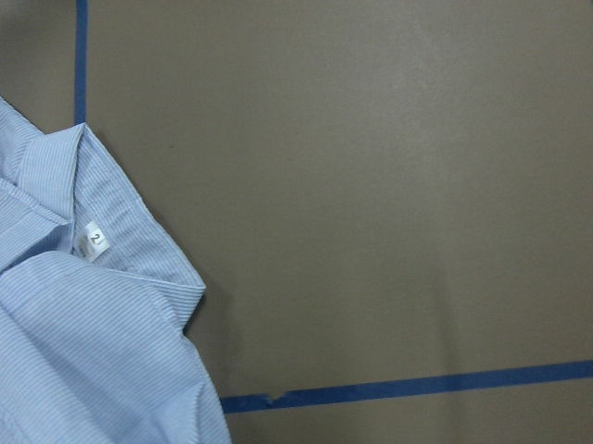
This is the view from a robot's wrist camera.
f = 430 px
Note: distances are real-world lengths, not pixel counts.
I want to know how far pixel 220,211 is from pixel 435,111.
Roughly 16.7 centimetres.
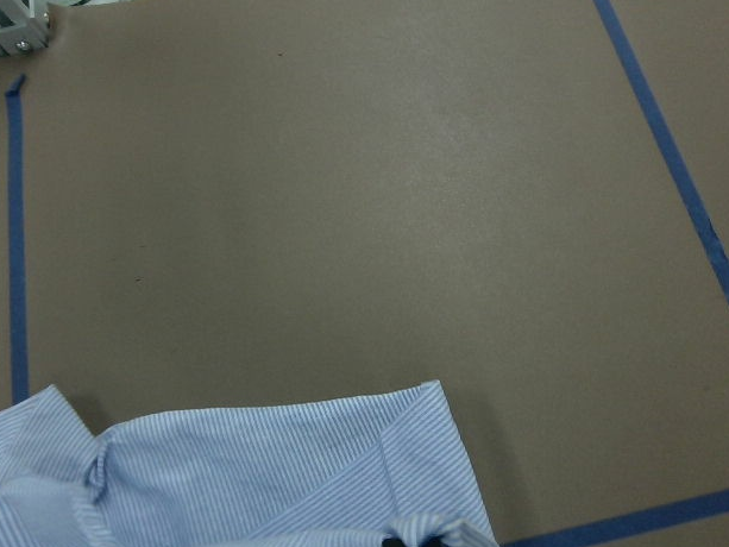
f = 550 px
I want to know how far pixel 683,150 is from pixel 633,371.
Roughly 13.7 centimetres.
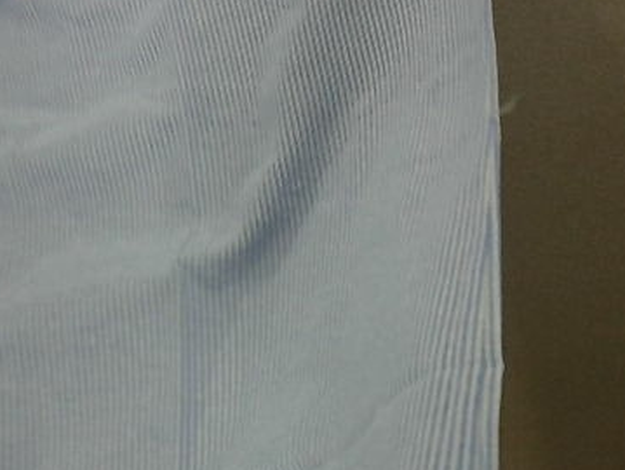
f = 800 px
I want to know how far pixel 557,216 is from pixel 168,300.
Roughly 14.8 centimetres.
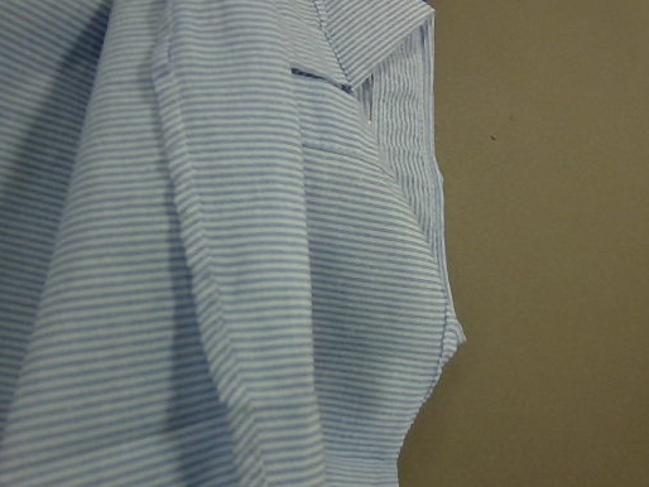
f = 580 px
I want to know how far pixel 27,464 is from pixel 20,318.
Roughly 5.2 centimetres.
